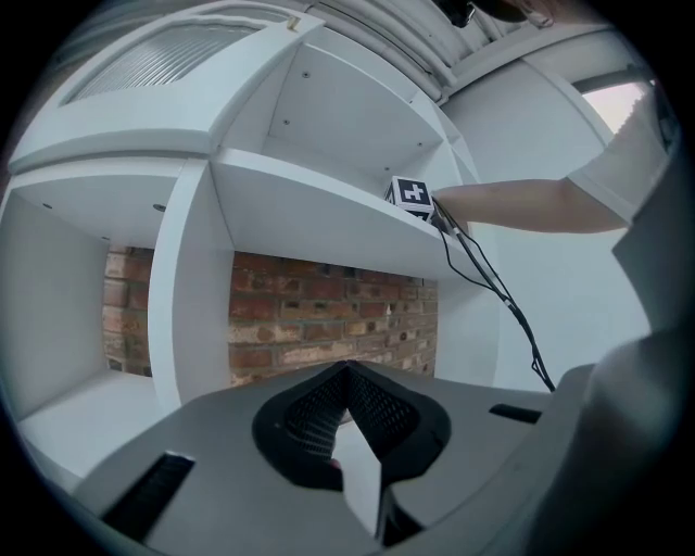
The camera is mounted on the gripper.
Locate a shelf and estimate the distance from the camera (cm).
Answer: (x=316, y=212), 16 cm
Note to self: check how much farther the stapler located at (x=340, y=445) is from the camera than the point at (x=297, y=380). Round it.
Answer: I don't see the stapler anywhere in the frame.
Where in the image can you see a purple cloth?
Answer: I can't spot any purple cloth.
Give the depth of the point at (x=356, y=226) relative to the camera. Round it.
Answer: 19 cm
